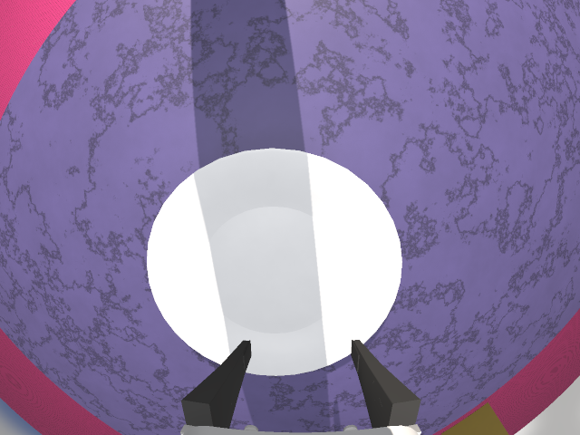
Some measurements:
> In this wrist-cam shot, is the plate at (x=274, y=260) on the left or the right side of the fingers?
left
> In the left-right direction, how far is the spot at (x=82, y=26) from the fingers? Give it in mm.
241 mm left
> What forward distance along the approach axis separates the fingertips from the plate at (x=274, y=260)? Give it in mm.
121 mm
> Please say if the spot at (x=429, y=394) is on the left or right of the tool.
right
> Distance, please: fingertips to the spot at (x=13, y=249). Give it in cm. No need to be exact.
44 cm
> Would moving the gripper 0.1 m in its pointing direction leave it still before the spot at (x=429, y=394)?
yes
